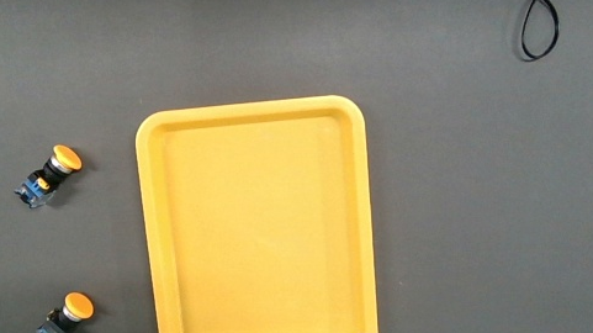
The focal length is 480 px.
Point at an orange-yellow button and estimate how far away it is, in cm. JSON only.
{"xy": [79, 305], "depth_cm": 59.9}
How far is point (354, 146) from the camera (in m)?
0.55
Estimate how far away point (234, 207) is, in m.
0.59
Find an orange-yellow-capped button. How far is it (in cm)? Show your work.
Pixel: (68, 158)
Endpoints: (55, 145), (79, 169)
Apparent size = sqrt((79 - 55)^2 + (169 - 145)^2) = 34 px
Actual size: about 4.1 cm
Distance = focal length * actual size / apparent size = 480 * 4.1 / 34 = 57.9 cm
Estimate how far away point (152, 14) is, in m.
0.57
